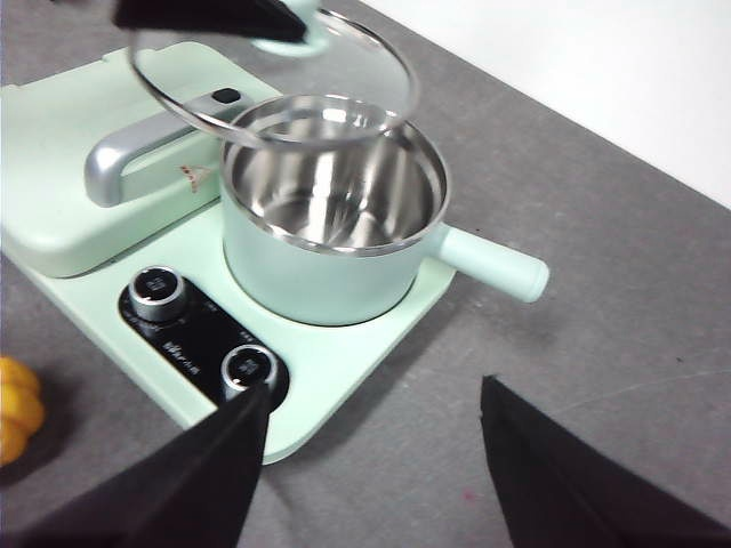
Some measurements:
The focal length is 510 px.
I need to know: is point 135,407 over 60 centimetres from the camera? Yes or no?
No.
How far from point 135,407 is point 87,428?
3.1 centimetres.
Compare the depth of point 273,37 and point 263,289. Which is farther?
Point 263,289.
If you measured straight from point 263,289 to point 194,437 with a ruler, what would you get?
26.4 centimetres.
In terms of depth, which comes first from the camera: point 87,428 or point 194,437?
Point 194,437.
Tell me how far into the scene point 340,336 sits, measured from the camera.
36.3 centimetres.
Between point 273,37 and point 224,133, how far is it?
8.4 centimetres.
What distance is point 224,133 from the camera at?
32.8 centimetres.
